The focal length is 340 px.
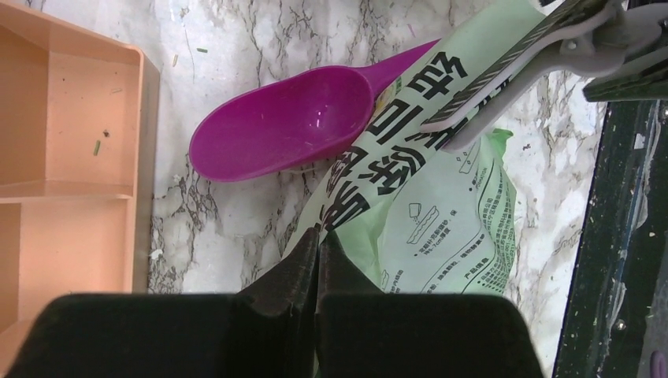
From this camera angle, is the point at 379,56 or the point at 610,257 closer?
the point at 379,56

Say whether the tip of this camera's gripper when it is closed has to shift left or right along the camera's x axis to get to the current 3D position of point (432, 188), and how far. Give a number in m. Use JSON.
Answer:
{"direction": "right", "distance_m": 0.056}

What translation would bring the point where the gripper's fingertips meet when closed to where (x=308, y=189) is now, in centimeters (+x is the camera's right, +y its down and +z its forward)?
(-1.5, -2.2, 11.6)

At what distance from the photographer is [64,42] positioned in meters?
0.183

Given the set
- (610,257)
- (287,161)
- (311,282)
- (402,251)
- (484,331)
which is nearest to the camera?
(484,331)

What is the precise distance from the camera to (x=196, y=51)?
0.232m

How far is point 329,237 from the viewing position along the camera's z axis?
12.7cm

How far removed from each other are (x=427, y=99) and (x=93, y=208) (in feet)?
0.652

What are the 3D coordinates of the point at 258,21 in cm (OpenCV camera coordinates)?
(-5.6, -12.2, 24.1)

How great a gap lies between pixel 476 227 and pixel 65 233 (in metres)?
0.237

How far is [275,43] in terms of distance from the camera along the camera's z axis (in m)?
0.246

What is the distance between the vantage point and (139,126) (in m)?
0.190

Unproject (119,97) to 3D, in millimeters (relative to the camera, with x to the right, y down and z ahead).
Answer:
(-141, -62, 219)

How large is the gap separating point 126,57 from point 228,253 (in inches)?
5.63

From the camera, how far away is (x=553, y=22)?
132 millimetres

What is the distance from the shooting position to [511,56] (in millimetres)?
138

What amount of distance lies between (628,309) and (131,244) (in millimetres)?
501

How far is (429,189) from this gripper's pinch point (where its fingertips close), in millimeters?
64

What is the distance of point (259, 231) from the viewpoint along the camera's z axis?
258 millimetres

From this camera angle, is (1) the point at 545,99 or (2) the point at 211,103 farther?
(1) the point at 545,99

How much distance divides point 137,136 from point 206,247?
0.308 feet

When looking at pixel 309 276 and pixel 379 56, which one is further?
pixel 379 56

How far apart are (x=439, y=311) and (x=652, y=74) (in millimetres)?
147

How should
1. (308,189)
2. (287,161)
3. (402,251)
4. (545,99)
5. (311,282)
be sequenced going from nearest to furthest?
(311,282) < (402,251) < (287,161) < (308,189) < (545,99)

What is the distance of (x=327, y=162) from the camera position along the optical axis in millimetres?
267

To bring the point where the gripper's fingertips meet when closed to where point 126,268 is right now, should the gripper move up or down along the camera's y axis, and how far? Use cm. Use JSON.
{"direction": "down", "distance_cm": 2.5}

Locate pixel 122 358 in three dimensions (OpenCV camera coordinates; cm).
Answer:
(-1.9, 1.5, 3.1)
